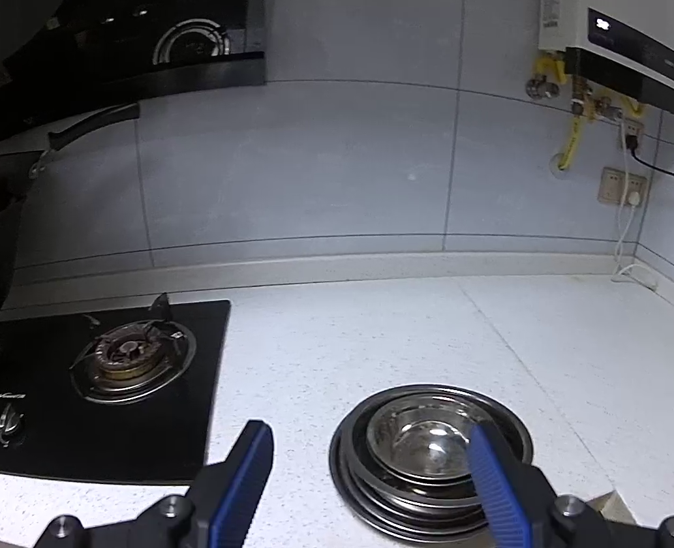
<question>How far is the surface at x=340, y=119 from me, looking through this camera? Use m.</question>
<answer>Roughly 0.662 m.</answer>
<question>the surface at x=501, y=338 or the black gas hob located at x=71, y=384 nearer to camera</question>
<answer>The black gas hob located at x=71, y=384.</answer>
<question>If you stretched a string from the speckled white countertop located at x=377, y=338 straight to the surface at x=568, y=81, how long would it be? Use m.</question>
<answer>Roughly 0.644 m.</answer>
